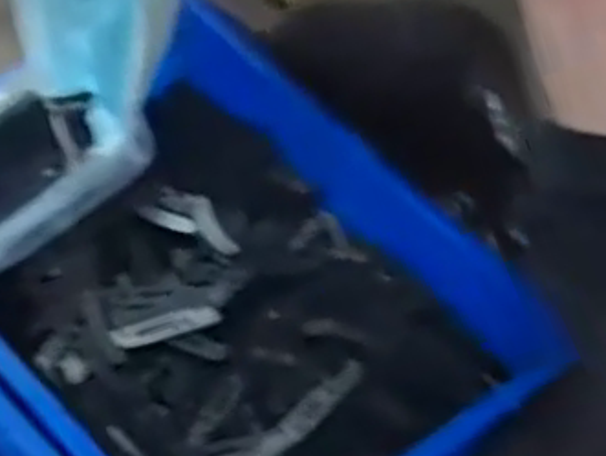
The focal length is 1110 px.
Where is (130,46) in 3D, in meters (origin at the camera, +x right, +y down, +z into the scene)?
(-0.084, -0.088, 0.532)

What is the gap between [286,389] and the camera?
30.04 inches

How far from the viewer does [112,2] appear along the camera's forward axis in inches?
20.36

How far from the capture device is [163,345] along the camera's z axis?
2.575ft

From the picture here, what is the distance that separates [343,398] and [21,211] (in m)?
0.271

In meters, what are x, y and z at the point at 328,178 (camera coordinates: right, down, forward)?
(0.018, -0.036, 0.813)

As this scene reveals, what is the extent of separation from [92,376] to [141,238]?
0.117m

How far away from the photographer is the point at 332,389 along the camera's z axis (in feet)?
2.461

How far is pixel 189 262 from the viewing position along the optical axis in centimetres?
80.4

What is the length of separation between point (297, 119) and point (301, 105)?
14 mm

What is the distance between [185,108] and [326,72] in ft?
0.590

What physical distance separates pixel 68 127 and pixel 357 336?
25.7cm

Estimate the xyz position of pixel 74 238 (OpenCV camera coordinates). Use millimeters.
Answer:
(-173, 8, 827)

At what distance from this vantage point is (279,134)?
0.838 metres

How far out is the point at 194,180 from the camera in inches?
33.99

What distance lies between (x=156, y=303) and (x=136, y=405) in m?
0.078

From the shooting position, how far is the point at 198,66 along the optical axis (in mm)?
880

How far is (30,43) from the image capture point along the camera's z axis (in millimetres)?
593
